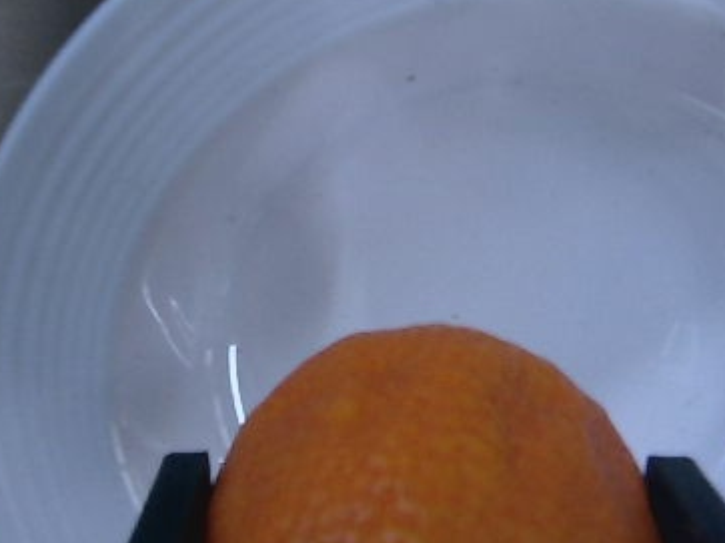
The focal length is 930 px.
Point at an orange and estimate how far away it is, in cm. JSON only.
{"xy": [431, 511], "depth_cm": 11.5}
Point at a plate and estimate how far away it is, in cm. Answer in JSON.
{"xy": [587, 85], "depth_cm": 18.0}
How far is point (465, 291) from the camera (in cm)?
19.4
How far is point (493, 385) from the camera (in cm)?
13.7
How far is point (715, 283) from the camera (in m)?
0.194
